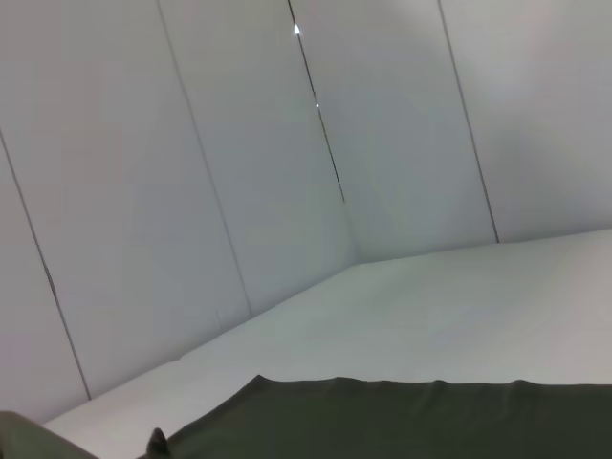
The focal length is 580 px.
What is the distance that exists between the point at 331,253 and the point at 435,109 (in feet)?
1.408

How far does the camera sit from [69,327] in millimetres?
968

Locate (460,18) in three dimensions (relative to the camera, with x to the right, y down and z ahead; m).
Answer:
(0.294, -0.422, 1.155)

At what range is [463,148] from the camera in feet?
4.029

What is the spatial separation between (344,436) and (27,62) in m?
0.802

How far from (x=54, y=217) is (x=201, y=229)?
28.8 centimetres

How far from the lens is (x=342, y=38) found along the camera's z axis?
4.414 ft

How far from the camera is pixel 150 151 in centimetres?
111.0

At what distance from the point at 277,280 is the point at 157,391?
0.458 metres

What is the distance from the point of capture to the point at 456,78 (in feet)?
3.919

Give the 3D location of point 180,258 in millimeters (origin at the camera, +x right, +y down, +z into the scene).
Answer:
(-256, 52, 1132)

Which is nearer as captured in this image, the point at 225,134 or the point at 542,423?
the point at 542,423

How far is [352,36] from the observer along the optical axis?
132.8cm

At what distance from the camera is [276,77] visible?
1368 millimetres

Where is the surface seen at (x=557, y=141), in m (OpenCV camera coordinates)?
(0.463, -0.172, 1.100)

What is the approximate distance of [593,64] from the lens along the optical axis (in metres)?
1.025

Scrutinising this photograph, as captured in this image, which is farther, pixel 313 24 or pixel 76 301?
pixel 313 24

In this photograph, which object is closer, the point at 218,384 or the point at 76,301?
the point at 218,384

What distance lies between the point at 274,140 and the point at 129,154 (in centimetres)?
37.2

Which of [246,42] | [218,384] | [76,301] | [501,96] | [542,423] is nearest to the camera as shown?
[542,423]

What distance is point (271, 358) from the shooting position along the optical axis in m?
0.893

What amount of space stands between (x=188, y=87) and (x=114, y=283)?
0.430 metres

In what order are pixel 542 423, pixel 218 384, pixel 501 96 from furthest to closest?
pixel 501 96 → pixel 218 384 → pixel 542 423
